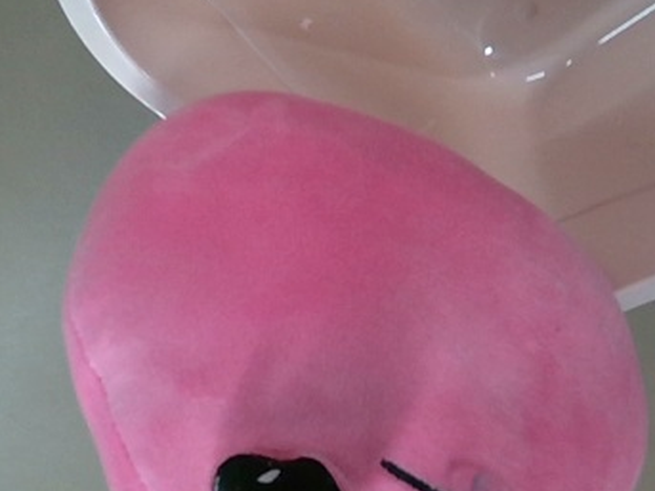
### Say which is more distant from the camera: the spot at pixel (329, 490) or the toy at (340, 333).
toy at (340, 333)

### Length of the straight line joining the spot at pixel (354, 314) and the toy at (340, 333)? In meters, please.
0.006

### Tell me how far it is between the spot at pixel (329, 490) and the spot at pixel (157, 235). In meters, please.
0.080

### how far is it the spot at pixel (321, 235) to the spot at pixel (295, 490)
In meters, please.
0.064

